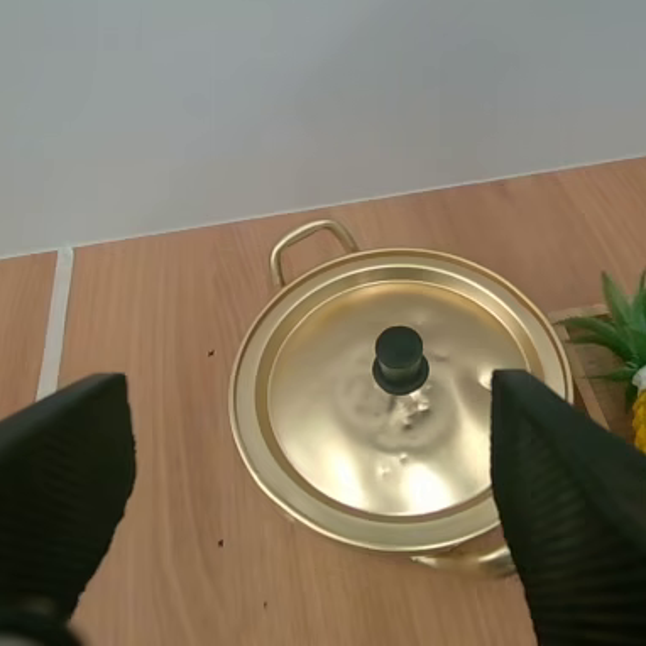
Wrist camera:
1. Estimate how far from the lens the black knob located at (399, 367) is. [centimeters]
about 30.6 centimeters
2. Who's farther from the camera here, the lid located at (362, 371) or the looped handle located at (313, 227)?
the looped handle
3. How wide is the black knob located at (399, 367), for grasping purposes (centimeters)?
about 2.6 centimeters
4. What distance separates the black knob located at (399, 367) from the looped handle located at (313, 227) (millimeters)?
about 111 millimeters
